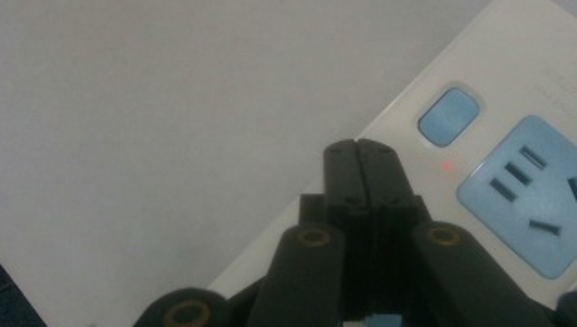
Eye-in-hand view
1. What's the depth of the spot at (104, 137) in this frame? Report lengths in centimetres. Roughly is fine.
17cm
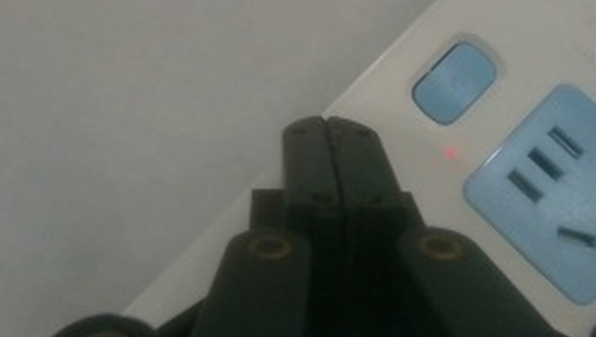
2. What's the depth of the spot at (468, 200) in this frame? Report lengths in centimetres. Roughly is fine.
11cm
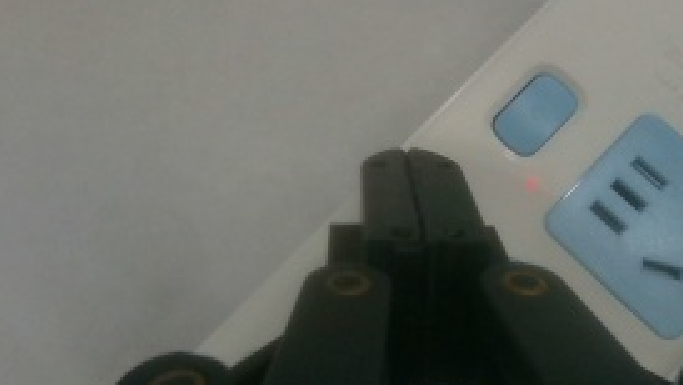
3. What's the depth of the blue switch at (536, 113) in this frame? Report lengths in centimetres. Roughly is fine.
11cm
